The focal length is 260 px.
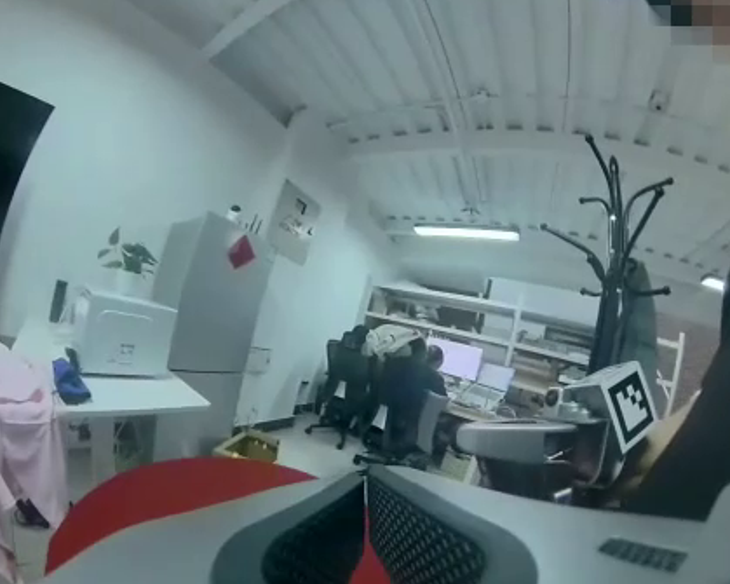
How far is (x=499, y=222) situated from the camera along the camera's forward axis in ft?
9.94

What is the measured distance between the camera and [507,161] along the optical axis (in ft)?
6.82

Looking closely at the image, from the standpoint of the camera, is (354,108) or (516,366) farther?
(516,366)

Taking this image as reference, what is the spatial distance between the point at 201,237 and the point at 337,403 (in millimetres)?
1759

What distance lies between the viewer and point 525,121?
1627 millimetres

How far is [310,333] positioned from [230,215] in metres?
1.39

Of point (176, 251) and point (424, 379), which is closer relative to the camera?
point (176, 251)

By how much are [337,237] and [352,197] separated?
23.38 inches

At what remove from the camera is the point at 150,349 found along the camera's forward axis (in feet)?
2.29

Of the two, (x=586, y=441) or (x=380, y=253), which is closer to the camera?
(x=586, y=441)

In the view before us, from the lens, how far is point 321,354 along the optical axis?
276.4 centimetres

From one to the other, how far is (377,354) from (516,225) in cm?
256.9

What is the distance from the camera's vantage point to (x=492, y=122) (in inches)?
69.41

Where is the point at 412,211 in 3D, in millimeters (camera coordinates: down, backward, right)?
(-1073, -3461, 616)

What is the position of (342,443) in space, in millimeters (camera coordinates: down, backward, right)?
(1364, -2096, -210)

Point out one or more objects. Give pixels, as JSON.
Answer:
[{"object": "black coat rack", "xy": [615, 230]}]

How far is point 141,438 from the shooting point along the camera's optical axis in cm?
102.0

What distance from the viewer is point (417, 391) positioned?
5.033 feet
